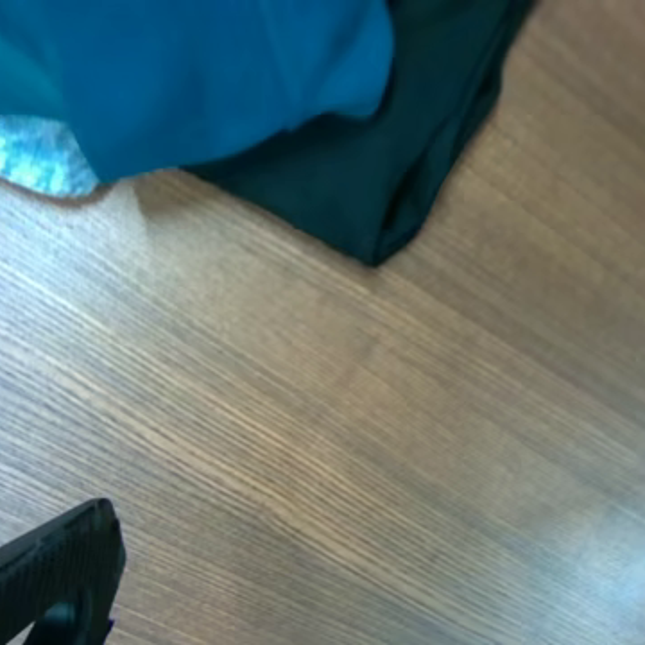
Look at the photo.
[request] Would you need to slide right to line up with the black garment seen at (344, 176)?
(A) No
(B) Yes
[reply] (A)
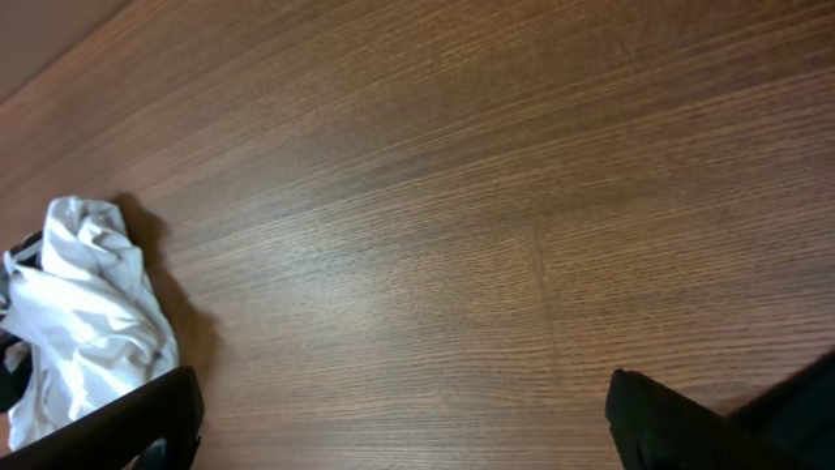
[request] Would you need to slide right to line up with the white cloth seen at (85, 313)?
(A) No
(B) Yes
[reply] (A)
